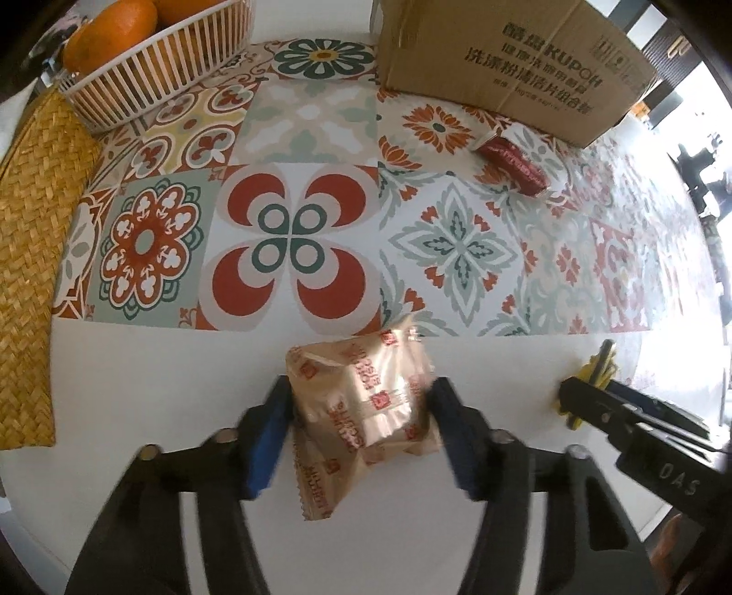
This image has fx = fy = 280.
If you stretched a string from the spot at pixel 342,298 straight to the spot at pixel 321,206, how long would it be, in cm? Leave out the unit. 5.2
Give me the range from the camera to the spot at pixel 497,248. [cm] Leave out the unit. 15.2
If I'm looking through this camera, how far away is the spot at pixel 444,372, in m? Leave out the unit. 0.133
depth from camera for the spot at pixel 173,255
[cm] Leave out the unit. 12.7
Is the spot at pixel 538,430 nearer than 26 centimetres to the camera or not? Yes.
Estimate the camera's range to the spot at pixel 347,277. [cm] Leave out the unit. 13.6
